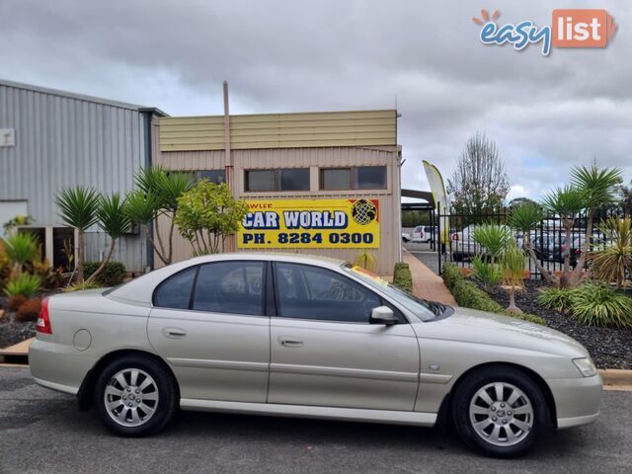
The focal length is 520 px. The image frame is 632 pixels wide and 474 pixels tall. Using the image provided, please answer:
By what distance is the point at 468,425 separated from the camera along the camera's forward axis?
3.86 m

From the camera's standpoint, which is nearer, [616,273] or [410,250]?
[616,273]

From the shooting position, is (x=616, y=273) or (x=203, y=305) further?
(x=616, y=273)

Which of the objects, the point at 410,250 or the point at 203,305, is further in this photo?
the point at 410,250

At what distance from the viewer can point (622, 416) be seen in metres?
4.77

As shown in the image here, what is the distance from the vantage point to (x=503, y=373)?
3848 mm

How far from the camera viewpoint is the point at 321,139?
42.4 ft

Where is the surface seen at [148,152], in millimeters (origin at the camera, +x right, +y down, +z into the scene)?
(-4289, -2163, 13367)

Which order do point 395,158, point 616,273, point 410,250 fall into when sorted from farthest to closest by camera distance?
1. point 410,250
2. point 395,158
3. point 616,273

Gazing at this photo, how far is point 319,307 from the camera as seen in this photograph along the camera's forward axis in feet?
13.6

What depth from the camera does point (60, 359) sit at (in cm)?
428

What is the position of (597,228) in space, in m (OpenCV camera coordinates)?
(5.06, -0.15, 9.36)

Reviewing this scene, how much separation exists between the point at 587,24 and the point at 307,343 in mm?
10443

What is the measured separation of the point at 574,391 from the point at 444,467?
111 centimetres

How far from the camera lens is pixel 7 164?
1369 cm

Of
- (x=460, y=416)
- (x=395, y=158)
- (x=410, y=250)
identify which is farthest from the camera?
(x=410, y=250)

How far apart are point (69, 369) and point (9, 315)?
18.2 feet

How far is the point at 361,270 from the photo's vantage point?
471 centimetres

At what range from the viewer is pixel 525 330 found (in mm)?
4223

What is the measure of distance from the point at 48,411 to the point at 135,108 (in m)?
9.99

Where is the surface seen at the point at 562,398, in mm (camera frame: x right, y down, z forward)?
(1802, 1181, 3816)

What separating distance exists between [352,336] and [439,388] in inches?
29.7

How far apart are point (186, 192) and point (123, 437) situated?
6.33 metres
